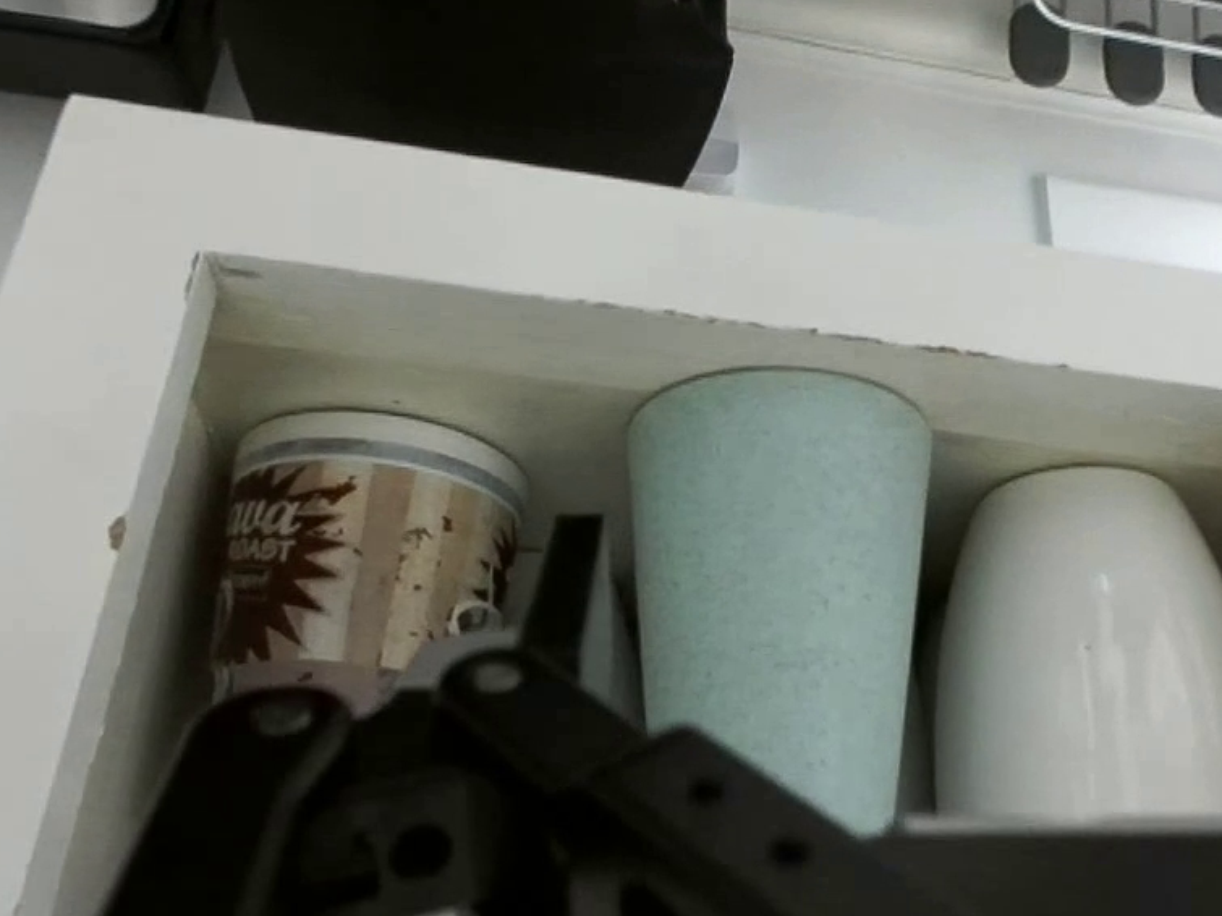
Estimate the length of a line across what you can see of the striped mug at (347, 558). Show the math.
Actual size ≈ 8.2 cm
Edge pixels: (224, 550), (512, 570)
Size in pixels = √((512 − 224)² + (570 − 550)²) = 289 px
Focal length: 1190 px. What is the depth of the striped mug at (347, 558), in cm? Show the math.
Distance from the camera = focal length × actual size ÷ size in pixels = 1190 × 8.2 ÷ 289 = 33.8 cm
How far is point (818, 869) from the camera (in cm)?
8.4
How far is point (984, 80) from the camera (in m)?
0.77
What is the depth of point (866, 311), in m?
0.30
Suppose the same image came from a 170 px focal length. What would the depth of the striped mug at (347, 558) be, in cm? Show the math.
Distance from the camera = focal length × actual size ÷ size in pixels = 170 × 8.2 ÷ 289 = 4.8 cm
